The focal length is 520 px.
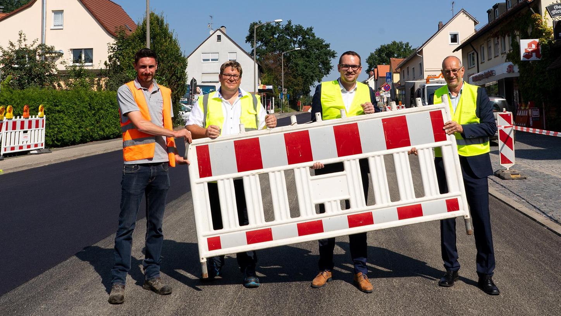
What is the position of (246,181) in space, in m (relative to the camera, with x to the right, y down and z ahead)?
(-0.28, 0.19, 4.33)

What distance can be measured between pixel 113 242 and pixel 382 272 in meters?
3.31

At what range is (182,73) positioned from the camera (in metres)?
32.4

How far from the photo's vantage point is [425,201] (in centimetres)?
433

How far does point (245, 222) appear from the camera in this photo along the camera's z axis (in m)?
4.53

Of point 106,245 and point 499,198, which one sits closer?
point 106,245

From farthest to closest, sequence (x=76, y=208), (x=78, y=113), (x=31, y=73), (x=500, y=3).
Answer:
(x=500, y=3) → (x=31, y=73) → (x=78, y=113) → (x=76, y=208)

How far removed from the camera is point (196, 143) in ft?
14.0

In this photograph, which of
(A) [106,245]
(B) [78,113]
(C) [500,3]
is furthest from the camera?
(C) [500,3]

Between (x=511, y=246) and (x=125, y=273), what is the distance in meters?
4.09

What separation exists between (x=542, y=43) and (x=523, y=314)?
23923 millimetres

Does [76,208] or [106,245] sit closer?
[106,245]

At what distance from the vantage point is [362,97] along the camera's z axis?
4.74m

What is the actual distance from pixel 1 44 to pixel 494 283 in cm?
5011

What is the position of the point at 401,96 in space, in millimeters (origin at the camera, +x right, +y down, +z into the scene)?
(13388, -6769, 57688)

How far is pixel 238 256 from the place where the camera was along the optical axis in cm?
477

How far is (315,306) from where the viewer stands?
13.2 feet

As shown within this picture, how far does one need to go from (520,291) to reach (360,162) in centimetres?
166

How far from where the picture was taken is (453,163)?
435 centimetres

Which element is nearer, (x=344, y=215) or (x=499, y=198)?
(x=344, y=215)

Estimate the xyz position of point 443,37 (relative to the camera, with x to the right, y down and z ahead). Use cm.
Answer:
(1871, -1383, 5997)

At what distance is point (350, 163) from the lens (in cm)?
429

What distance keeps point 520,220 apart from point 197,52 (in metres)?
65.5
